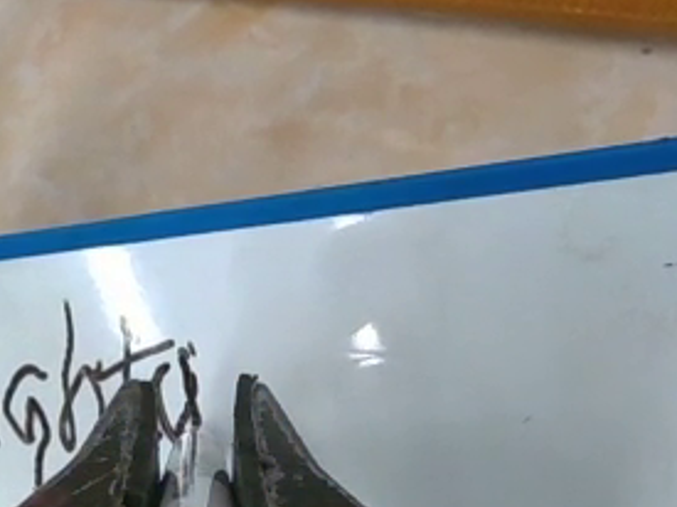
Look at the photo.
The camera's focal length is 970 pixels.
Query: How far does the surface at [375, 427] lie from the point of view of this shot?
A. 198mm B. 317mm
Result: A
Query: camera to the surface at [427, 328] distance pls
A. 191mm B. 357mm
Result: A
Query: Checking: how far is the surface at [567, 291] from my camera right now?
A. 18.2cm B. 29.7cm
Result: A
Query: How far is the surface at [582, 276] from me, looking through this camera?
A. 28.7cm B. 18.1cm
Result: B
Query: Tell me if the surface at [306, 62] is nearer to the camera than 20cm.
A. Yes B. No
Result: B
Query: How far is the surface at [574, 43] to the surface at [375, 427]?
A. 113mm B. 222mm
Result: B
